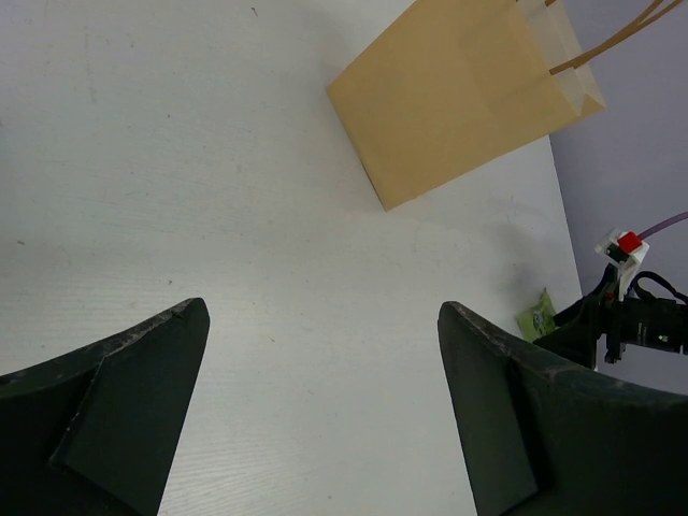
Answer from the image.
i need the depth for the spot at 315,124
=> 43.7 cm.
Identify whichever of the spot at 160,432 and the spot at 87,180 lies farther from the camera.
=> The spot at 87,180.
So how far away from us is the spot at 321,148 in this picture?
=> 43.5 cm.
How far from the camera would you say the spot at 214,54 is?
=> 38.3 cm.
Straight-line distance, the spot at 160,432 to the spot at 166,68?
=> 33.1 cm.
